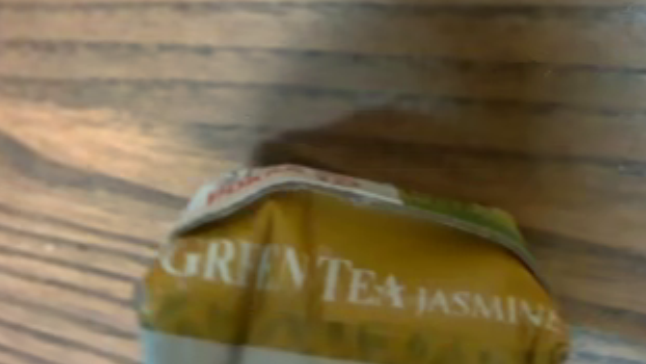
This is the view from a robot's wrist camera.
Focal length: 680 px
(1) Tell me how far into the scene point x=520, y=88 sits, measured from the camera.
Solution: It's 4.1 in away.
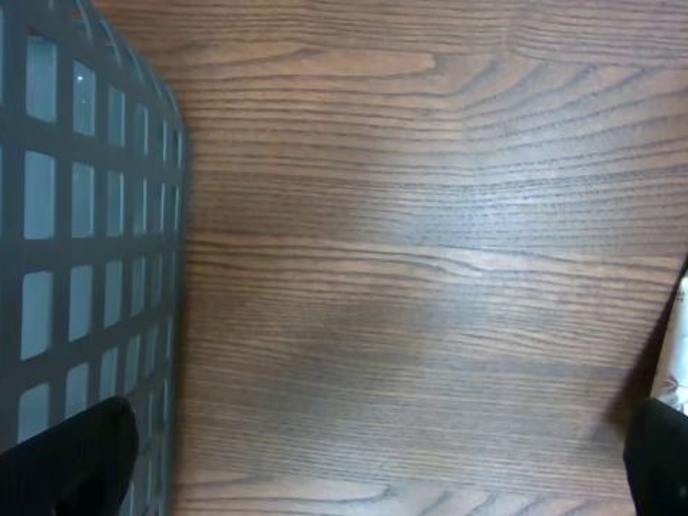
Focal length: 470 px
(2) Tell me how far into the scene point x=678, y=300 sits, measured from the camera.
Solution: It's 11.1 in away.
